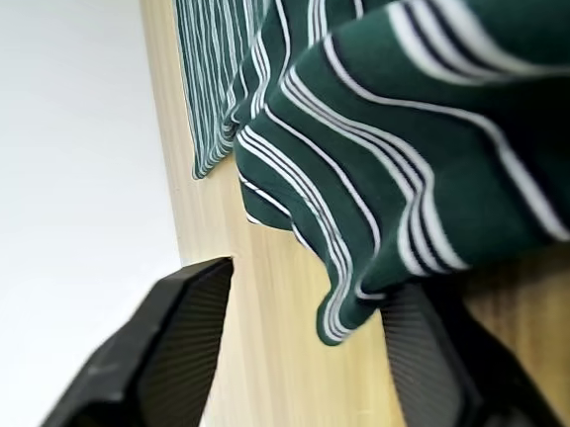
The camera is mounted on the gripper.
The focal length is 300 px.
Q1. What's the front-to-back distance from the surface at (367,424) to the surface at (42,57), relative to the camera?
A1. 18.2 inches.

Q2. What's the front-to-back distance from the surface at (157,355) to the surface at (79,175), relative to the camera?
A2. 21.5 inches.

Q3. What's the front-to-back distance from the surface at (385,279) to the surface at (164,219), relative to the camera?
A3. 23.4 inches.

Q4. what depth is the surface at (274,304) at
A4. 8.4 inches.

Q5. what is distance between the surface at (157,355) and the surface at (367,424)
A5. 4.8 inches.

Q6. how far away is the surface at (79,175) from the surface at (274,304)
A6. 22.7 inches.

